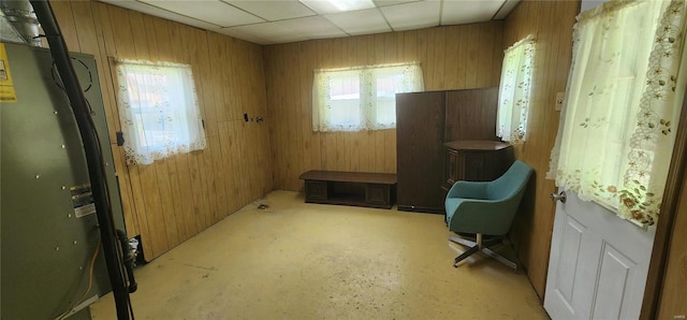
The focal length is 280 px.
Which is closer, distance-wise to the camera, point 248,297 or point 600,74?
point 600,74

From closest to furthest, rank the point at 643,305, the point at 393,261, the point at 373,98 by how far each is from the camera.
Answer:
the point at 643,305 → the point at 393,261 → the point at 373,98

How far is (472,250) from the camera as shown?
256 centimetres

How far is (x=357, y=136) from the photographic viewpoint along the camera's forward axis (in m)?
4.25

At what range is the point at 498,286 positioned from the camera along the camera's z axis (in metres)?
2.21

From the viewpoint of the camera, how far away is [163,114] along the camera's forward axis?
2.79m

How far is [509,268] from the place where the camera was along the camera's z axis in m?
2.41

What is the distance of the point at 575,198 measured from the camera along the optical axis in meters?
1.55

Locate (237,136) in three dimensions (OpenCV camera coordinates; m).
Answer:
(-1.47, -0.32, 3.95)

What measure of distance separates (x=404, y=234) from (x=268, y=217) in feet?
5.77

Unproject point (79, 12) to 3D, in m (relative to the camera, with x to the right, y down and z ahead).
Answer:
(-1.98, -1.11, 2.13)

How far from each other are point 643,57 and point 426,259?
204 centimetres

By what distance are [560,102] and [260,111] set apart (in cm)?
378

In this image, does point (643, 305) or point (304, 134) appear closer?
point (643, 305)

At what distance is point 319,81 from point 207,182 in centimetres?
207

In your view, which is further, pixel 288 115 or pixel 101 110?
pixel 288 115

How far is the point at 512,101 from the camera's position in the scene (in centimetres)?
270

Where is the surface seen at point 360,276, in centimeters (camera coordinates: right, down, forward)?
(14, 98, 239)

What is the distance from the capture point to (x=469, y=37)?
141 inches

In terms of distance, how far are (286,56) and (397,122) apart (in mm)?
2077

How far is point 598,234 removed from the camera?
1.37 meters

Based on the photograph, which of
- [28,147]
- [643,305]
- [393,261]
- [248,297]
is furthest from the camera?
[393,261]

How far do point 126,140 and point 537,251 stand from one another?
3.47m
